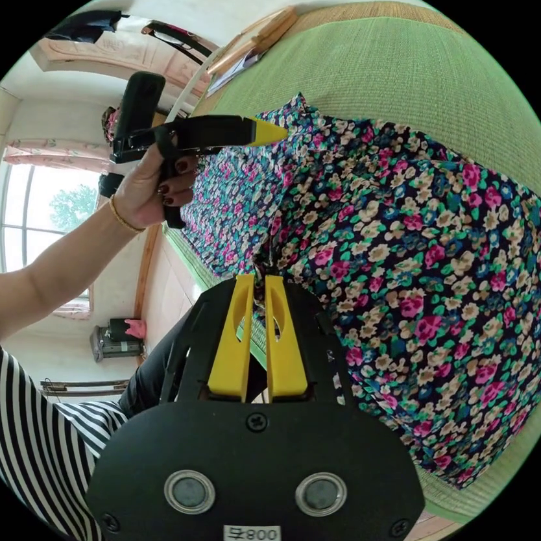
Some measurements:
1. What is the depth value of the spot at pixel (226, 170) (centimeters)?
31.5 centimeters from the camera.
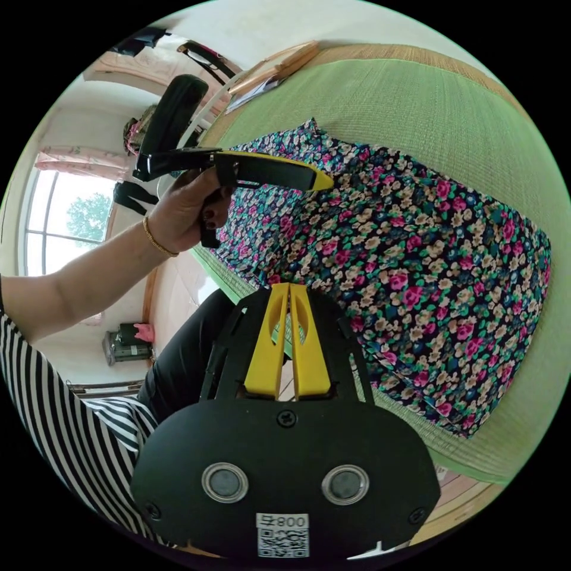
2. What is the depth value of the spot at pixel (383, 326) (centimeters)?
13.6 centimeters from the camera.
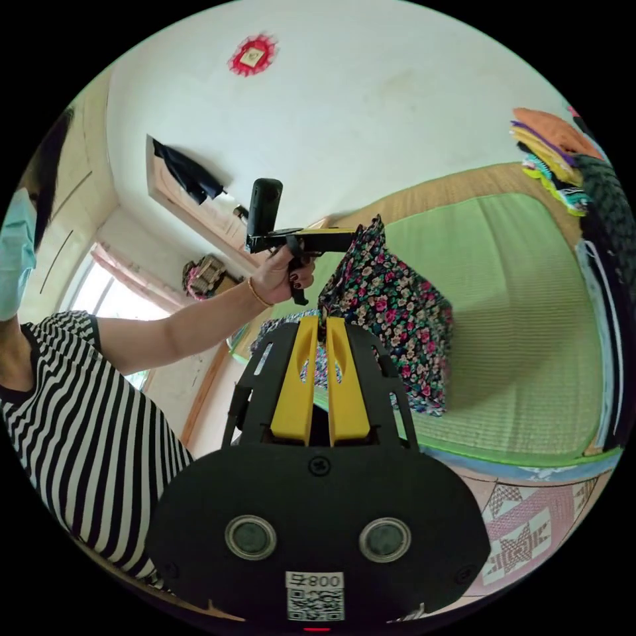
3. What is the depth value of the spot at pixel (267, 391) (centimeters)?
7.2 centimeters from the camera.
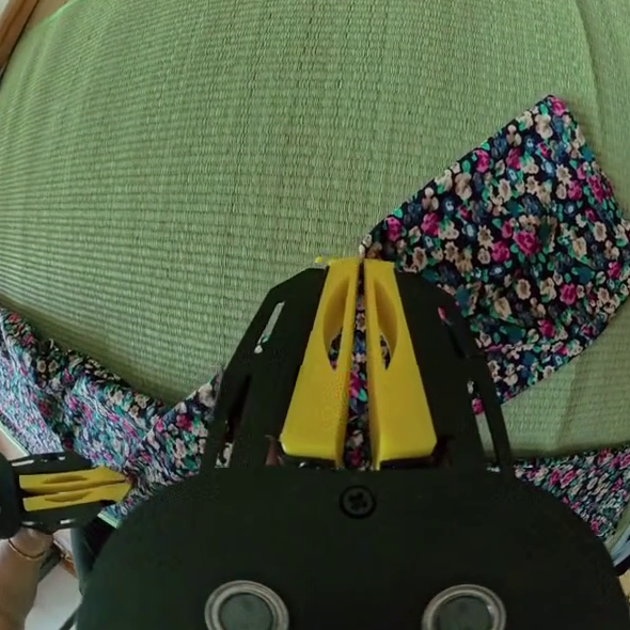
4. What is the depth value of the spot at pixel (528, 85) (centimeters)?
12.8 centimeters from the camera.
